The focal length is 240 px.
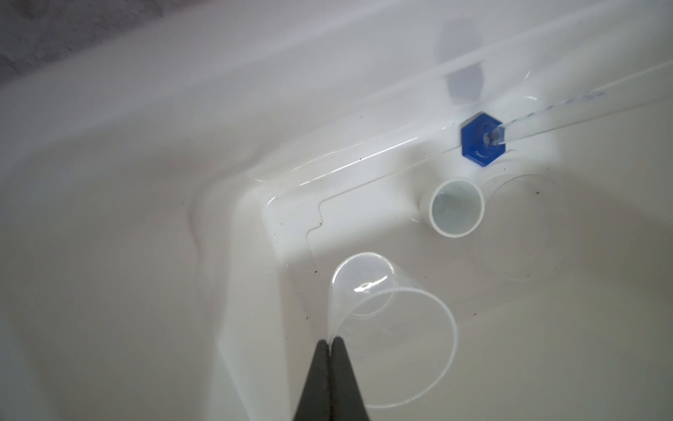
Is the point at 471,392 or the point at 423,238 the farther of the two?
the point at 471,392

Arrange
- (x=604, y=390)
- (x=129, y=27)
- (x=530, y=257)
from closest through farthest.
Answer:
1. (x=129, y=27)
2. (x=530, y=257)
3. (x=604, y=390)

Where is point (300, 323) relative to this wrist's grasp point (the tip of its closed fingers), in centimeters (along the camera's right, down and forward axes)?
(-2.7, 4.6, 13.8)

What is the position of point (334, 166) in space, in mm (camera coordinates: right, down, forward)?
(5, -42, 212)

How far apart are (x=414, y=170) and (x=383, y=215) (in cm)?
4.7

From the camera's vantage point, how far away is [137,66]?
0.659 feet

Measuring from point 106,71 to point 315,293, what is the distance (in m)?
0.257

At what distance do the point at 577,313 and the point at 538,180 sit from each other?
5.56 inches

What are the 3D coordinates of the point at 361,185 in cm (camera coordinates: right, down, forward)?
(2.9, -2.7, 21.6)

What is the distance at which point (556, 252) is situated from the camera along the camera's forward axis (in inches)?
9.30

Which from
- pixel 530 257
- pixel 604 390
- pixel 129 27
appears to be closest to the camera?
pixel 129 27

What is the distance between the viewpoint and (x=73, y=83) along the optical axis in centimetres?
20.0

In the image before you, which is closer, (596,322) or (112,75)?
(112,75)

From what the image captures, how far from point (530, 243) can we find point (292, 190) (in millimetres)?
238

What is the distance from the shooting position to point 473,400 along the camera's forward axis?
25.2 cm

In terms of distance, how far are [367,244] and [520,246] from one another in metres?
0.154

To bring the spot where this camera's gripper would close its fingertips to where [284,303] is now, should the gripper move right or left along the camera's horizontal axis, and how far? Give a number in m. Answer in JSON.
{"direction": "left", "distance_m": 0.043}

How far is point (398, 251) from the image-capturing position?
8.94 inches

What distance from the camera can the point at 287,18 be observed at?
0.200 m

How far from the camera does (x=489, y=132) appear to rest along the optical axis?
8.22 inches

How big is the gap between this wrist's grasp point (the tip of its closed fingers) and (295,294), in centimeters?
13.9

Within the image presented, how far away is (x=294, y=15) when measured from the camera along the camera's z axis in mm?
200

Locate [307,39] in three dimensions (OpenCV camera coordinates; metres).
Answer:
(-0.019, -0.142, 0.201)

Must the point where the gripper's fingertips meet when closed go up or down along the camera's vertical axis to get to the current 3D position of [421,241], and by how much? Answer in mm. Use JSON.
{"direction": "up", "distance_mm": 29}

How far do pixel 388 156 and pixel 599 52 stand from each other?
208 millimetres

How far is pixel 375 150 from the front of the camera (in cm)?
21.1

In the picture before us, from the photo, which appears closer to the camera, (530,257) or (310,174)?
(310,174)
